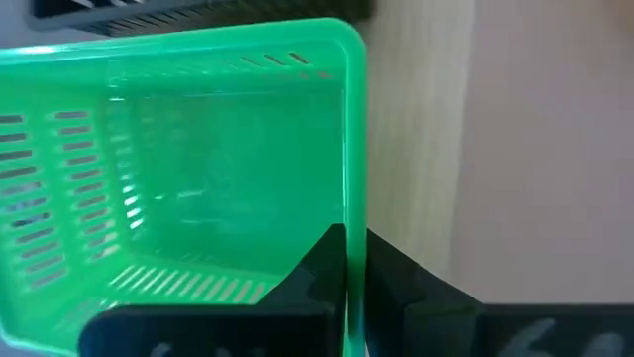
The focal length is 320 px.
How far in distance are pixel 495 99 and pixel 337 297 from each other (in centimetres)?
25.5

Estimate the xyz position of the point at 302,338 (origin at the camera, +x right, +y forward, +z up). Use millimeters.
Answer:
(-2, 36, -18)

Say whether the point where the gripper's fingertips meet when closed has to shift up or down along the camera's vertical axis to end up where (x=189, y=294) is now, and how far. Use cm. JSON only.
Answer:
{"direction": "down", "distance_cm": 4.6}

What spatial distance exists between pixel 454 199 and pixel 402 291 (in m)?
0.227

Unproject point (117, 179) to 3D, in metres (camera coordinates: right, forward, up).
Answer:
(-0.132, 0.207, 0.001)

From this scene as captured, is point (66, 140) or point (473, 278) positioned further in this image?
point (473, 278)

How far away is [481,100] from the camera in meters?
0.260

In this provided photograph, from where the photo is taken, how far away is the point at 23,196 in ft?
0.543

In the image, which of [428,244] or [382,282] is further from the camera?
[428,244]

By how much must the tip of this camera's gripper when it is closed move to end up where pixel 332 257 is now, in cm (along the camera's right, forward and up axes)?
(-0.7, -3.1, 0.0)

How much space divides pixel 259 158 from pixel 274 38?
0.358 ft

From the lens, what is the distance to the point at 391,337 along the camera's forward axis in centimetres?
6.4

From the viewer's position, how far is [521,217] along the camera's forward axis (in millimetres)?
253

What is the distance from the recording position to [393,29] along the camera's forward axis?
0.917 ft

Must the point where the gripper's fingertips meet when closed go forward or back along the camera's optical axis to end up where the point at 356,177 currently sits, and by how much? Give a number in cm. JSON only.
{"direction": "back", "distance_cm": 3.0}

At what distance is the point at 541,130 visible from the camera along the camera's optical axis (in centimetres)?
24.7

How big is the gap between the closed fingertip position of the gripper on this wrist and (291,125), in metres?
0.087

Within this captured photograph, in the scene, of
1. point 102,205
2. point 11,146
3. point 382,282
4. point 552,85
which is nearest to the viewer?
point 382,282

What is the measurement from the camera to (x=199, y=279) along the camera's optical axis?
195 mm

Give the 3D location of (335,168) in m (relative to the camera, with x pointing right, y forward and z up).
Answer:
(0.008, 0.175, 0.007)

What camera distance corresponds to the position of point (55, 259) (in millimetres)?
179

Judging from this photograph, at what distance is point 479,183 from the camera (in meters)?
0.262

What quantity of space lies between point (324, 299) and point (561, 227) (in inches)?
10.32

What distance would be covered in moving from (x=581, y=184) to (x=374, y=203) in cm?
15.7

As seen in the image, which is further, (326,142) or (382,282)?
(326,142)

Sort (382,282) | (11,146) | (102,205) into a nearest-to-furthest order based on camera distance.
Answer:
(382,282), (11,146), (102,205)

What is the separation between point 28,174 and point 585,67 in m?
0.369
